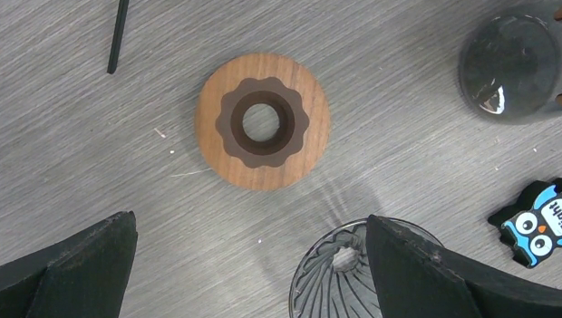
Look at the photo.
Question: For the surface at [550, 40] and the surface at [363, 245], which is farther from the camera?
A) the surface at [363, 245] B) the surface at [550, 40]
Answer: A) the surface at [363, 245]

Question: For the surface at [489, 245] and the surface at [48, 9], which is farther from the camera?
A) the surface at [489, 245] B) the surface at [48, 9]
Answer: A) the surface at [489, 245]

Question: Need depth of the surface at [156, 275] from the camera.
A) 15.1 centimeters B) 32.1 centimeters C) 22.0 centimeters D) 46.7 centimeters
Answer: B) 32.1 centimeters

